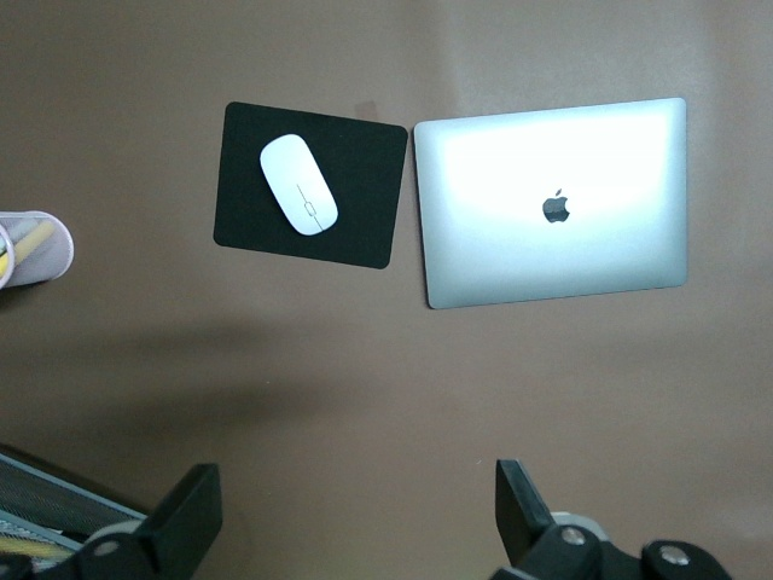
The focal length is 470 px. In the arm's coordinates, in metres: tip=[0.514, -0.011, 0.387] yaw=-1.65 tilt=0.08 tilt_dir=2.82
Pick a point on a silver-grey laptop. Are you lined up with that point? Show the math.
Silver-grey laptop: at (556, 206)
Where the gripper would land: (387, 293)
Gap right in the picture ≈ 0.193 m
Gap up in the picture ≈ 0.097 m
Picture right, in the arm's axes = (cos(yaw), sin(yaw)) = (cos(-1.65), sin(-1.65)) = (-0.079, -0.997)
Picture up, in the arm's axes = (-sin(yaw), cos(yaw)) = (0.997, -0.079)
Move = gap right × picture right + gap up × picture up = 0.193 × (-0.079, -0.997) + 0.097 × (0.997, -0.079) = (0.081, -0.200) m
Target = tip + move = (0.514, -0.011) + (0.081, -0.200) = (0.595, -0.211) m
Distance to move = √(0.081² + (-0.200)²) = 0.216 m
Lined up (within 0.02 m)? 0.216 ≥ 0.02, so no
